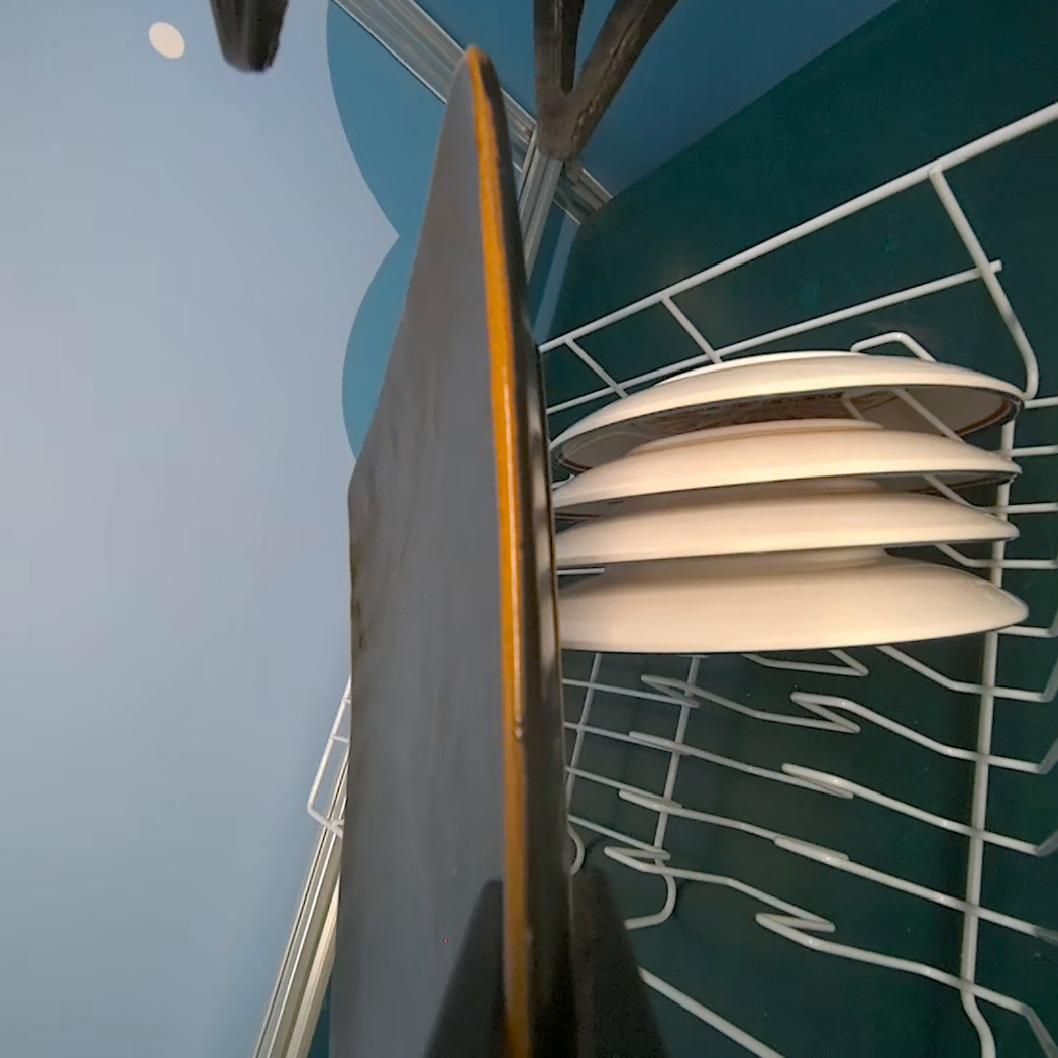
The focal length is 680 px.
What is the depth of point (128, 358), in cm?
48.5
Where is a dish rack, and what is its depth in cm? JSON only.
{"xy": [865, 799], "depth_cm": 30.3}
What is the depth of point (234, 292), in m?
0.537
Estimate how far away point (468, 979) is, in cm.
7.4
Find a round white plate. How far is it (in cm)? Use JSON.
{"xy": [799, 383], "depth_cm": 20.7}
